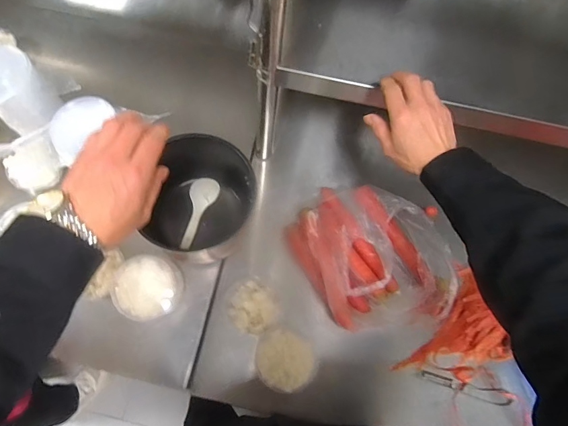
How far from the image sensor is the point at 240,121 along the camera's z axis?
1.111m

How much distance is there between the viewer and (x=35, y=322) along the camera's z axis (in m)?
0.285

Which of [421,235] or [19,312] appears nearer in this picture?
[19,312]

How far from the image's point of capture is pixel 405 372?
0.716 meters

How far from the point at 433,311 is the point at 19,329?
673mm

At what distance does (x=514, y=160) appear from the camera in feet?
3.466

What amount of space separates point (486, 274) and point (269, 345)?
391 mm

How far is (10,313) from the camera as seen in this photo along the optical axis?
272 millimetres

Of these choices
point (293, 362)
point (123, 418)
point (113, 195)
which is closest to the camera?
point (113, 195)

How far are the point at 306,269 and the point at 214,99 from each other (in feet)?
2.043

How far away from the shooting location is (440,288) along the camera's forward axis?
749 mm

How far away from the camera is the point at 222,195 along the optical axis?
792mm

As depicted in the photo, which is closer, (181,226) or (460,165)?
(460,165)

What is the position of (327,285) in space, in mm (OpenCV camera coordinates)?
(75, 131, 681)

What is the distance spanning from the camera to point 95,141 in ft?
1.128

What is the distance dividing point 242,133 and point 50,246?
34.06 inches

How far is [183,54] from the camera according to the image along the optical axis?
41.68 inches

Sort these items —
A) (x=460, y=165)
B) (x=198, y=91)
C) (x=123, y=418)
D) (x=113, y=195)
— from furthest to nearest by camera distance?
1. (x=123, y=418)
2. (x=198, y=91)
3. (x=460, y=165)
4. (x=113, y=195)

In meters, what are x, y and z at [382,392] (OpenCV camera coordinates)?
(0.186, 0.347, 0.731)

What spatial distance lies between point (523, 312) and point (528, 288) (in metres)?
0.024

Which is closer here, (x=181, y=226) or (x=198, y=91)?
(x=181, y=226)

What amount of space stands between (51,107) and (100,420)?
1.088 m

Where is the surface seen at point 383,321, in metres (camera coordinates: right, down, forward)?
(0.184, 0.206, 0.717)
